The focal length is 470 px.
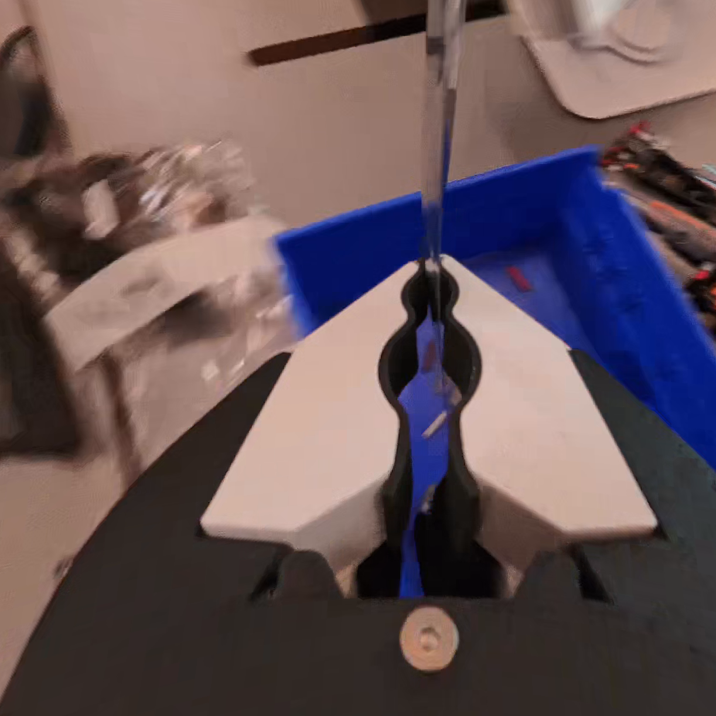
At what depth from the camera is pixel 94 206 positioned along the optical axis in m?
0.318

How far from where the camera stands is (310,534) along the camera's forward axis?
68mm

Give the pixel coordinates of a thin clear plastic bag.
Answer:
(445, 22)

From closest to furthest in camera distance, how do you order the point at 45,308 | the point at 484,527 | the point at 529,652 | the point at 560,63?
the point at 529,652 → the point at 484,527 → the point at 45,308 → the point at 560,63

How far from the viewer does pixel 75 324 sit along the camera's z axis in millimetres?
335

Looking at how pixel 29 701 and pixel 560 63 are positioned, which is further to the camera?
pixel 560 63

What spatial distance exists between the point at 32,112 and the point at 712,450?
51.4cm

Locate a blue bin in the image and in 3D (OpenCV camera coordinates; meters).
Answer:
(655, 296), at (0.184, -0.037, 0.258)

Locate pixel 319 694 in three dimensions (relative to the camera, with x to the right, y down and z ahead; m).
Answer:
(-0.003, 0.032, 0.050)

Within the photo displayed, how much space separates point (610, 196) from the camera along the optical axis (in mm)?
264

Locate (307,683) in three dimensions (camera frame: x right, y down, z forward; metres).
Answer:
(-0.004, 0.031, 0.051)

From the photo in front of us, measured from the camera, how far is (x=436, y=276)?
113 mm

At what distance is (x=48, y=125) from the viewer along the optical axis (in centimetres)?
39.0

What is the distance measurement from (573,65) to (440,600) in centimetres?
49.4

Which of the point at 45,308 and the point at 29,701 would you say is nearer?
the point at 29,701

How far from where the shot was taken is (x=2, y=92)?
0.368m

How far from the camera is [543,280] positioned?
350mm

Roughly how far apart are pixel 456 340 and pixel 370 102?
369 millimetres

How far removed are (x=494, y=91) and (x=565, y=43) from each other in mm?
94
